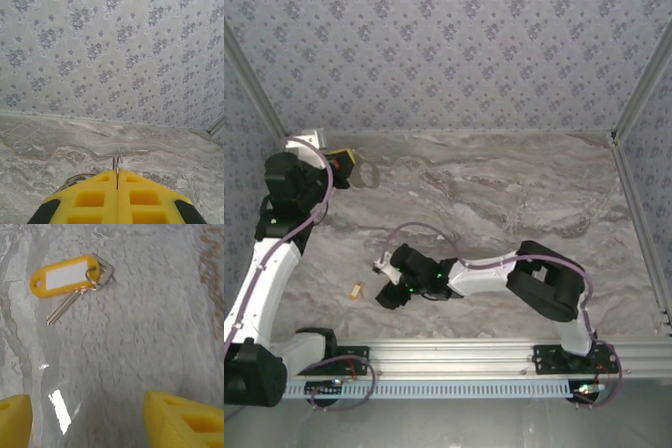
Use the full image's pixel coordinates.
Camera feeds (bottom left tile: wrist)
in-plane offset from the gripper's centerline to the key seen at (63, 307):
left 14 mm / up 14 mm
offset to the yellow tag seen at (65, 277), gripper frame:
left 13 mm / up 31 mm / forward 75 mm
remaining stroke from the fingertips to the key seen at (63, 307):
65 mm
